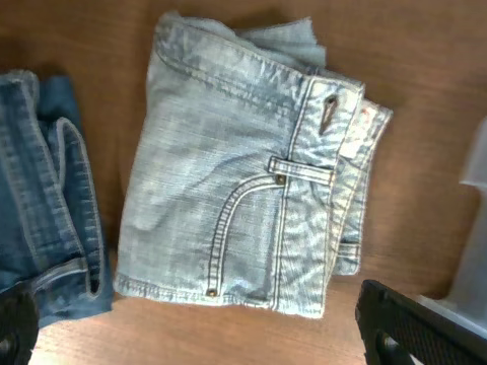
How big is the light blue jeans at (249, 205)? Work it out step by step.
True size ≈ 23.2 cm
Edges: (232, 303), (281, 26)
Size in the image = √((281 - 232)² + (303 - 26)²) = 281 px
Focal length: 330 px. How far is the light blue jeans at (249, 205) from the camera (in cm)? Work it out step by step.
Distance = focal length · true size / size in the image = 330 · 23.2 / 281 = 27.2 cm
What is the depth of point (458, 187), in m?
0.280
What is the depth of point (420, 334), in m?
0.069
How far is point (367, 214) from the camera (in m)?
0.291
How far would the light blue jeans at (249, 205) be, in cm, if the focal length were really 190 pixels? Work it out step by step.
Distance = focal length · true size / size in the image = 190 · 23.2 / 281 = 15.7 cm
